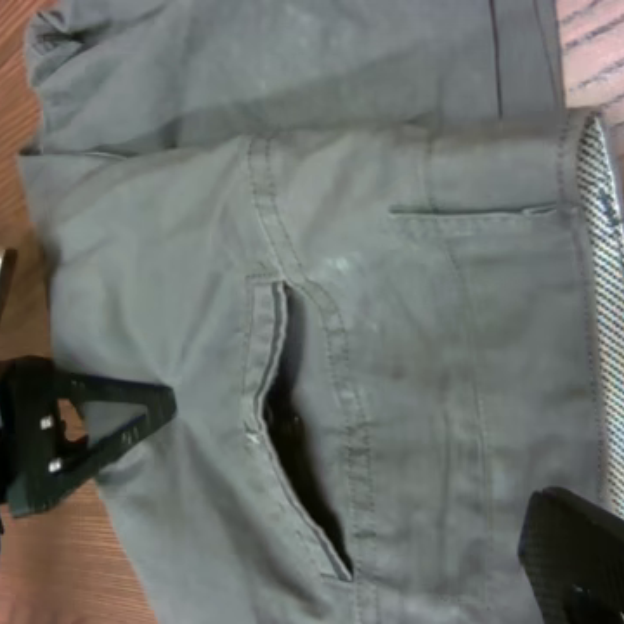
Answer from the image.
Distance the end effector must still advance to draw even with the grey cloth at (321, 274)? -> 140 mm.
What lateral offset separates the grey cloth at (321, 274) from the gripper's fingertips? -> 24 mm right.
